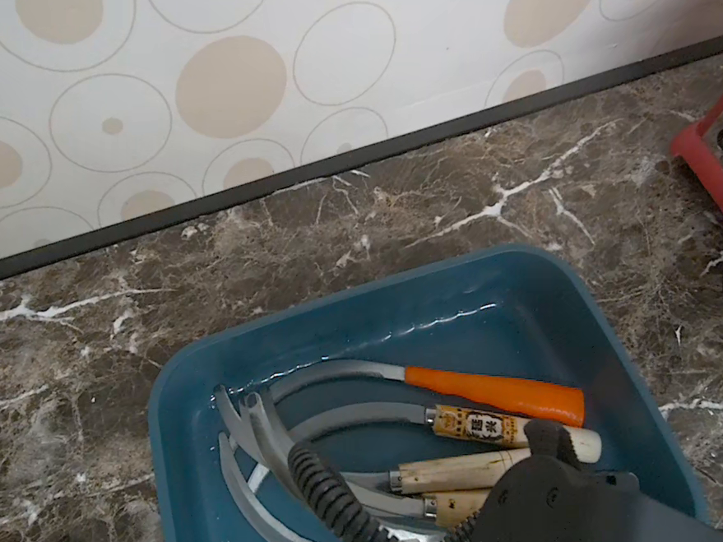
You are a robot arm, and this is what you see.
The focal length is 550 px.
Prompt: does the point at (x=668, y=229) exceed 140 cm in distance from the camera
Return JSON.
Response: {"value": false}

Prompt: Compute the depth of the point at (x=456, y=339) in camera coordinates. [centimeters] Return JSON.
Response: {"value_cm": 49.8}

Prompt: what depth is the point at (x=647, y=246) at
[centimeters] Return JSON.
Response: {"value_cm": 56.6}

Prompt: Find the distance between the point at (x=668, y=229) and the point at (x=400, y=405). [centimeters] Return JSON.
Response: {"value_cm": 32.7}

